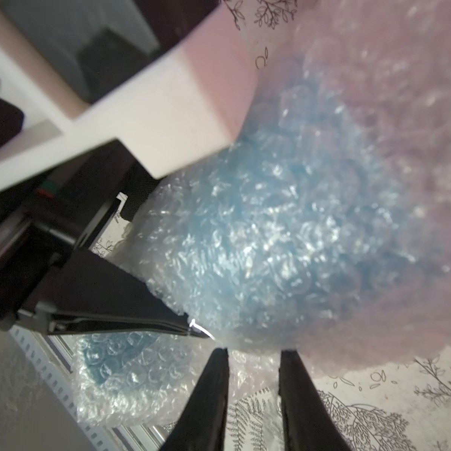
**how should u move the fingers to reach the bowl at <285, 234> (side, height, depth)
[1] 0.3 inches to the right; 2.3 inches down; 0.4 inches back
[2] 0.3 inches to the right; 2.3 inches up; 0.4 inches back**
[2]

